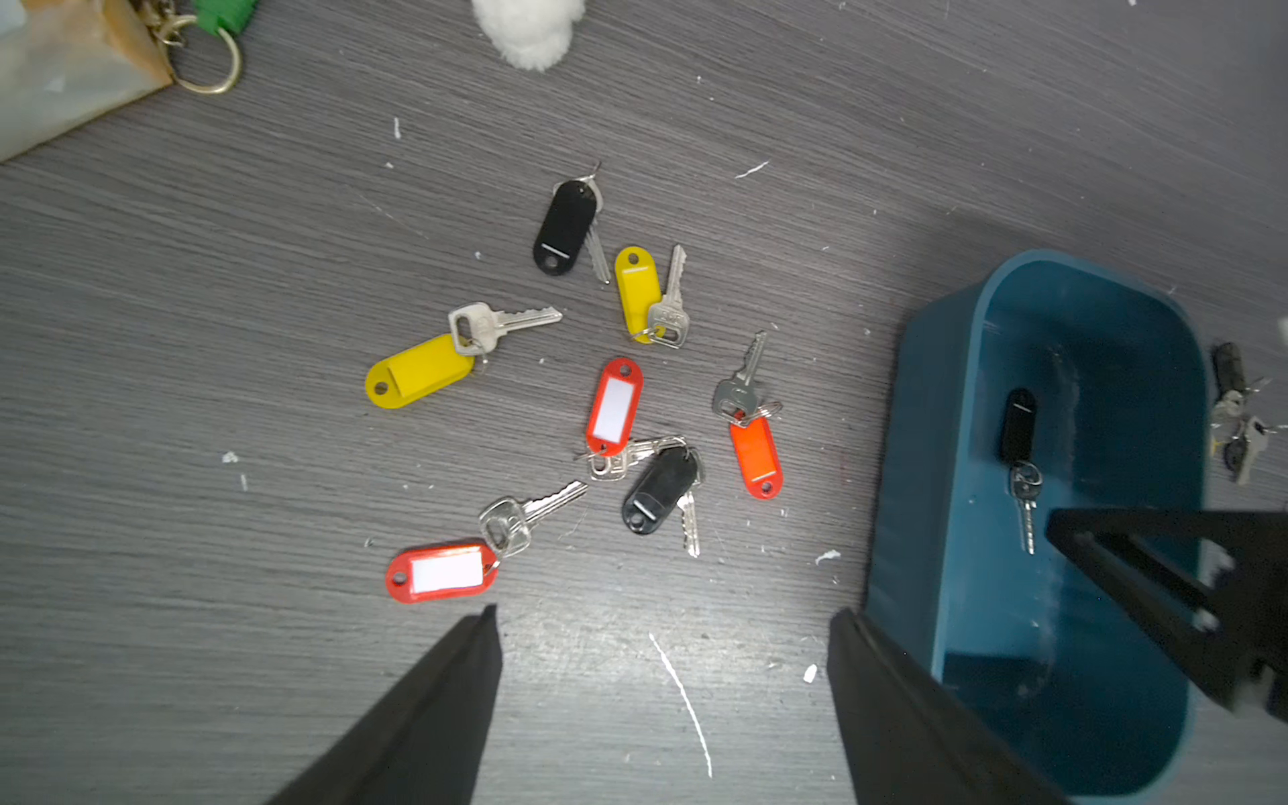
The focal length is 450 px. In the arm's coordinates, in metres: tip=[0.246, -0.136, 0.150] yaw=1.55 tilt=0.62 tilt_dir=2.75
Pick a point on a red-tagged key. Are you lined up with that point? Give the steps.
Red-tagged key: pixel (610, 426)
Where the gripper would land if it went straight down: (586, 523)
Gap right in the picture ~ 0.012 m
Gap up in the picture ~ 0.046 m
Picture right, in the arm's axes = (cos(yaw), sin(yaw)) = (cos(1.55), sin(1.55)) = (0.021, 1.000)
Picture up, in the arm's axes = (-sin(yaw), cos(yaw)) = (-1.000, 0.021)
Move = gap right * picture right + gap up * picture up = 0.012 * (0.021, 1.000) + 0.046 * (-1.000, 0.021) = (-0.046, 0.013) m
New position = tip + move = (0.246, -0.136) + (-0.046, 0.013) = (0.200, -0.123) m
Length of the move = sqrt((-0.046)**2 + 0.013**2) = 0.048 m
Lined up (within 0.02 m)? 0.048 >= 0.02, so no
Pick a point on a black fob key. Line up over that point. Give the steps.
Black fob key: pixel (668, 479)
Where the gripper would land if it went straight down: (586, 523)
Gap right in the picture ~ 0.042 m
Gap up in the picture ~ 0.021 m
Picture right, in the arm's axes = (cos(yaw), sin(yaw)) = (cos(1.55), sin(1.55)) = (0.021, 1.000)
Picture up, in the arm's axes = (-sin(yaw), cos(yaw)) = (-1.000, 0.021)
Move = gap right * picture right + gap up * picture up = 0.042 * (0.021, 1.000) + 0.021 * (-1.000, 0.021) = (-0.020, 0.042) m
New position = tip + move = (0.246, -0.136) + (-0.020, 0.042) = (0.226, -0.094) m
Length of the move = sqrt((-0.020)**2 + 0.042**2) = 0.047 m
Lined up before the move (within 0.02 m)? 0.047 >= 0.02, so no
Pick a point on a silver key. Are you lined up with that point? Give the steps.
Silver key: pixel (480, 325)
Where the gripper would land if it went straight down: (586, 523)
Gap right in the picture ~ -0.053 m
Gap up in the picture ~ 0.093 m
Picture right, in the arm's axes = (cos(yaw), sin(yaw)) = (cos(1.55), sin(1.55)) = (0.021, 1.000)
Picture up, in the arm's axes = (-sin(yaw), cos(yaw)) = (-1.000, 0.021)
Move = gap right * picture right + gap up * picture up = -0.053 * (0.021, 1.000) + 0.093 * (-1.000, 0.021) = (-0.094, -0.051) m
New position = tip + move = (0.246, -0.136) + (-0.094, -0.051) = (0.152, -0.187) m
Length of the move = sqrt((-0.094)**2 + (-0.051)**2) = 0.107 m
Lined up (within 0.02 m)? 0.107 >= 0.02, so no
